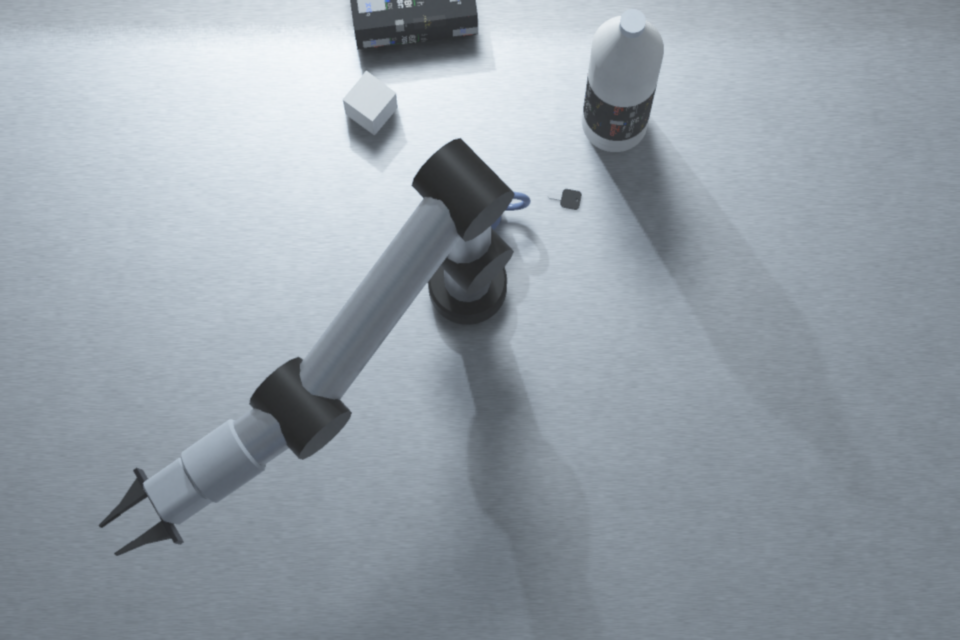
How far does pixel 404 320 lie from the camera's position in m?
2.410

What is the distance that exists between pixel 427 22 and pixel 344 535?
68.0 cm

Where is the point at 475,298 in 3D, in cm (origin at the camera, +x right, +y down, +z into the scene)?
(-0.6, -2.7, 237.3)

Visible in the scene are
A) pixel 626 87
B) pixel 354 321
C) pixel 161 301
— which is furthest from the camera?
pixel 161 301

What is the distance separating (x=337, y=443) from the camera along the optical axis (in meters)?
2.365

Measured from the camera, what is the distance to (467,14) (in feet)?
8.077

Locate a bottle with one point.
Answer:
[621, 81]

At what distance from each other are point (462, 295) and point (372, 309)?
332 millimetres

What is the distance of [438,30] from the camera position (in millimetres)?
2490

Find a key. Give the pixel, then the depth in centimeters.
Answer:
[568, 198], 245.2 centimeters

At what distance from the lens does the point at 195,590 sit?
2.314 metres

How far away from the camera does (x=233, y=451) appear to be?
204.7 cm

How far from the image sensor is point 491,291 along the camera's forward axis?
238.4 centimetres

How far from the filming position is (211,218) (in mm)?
2448

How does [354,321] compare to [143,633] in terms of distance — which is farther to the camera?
[143,633]

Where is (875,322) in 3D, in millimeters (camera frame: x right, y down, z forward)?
(509, 3, 2409)

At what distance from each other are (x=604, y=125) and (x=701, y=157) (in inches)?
6.19

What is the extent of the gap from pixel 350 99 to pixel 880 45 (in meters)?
0.716
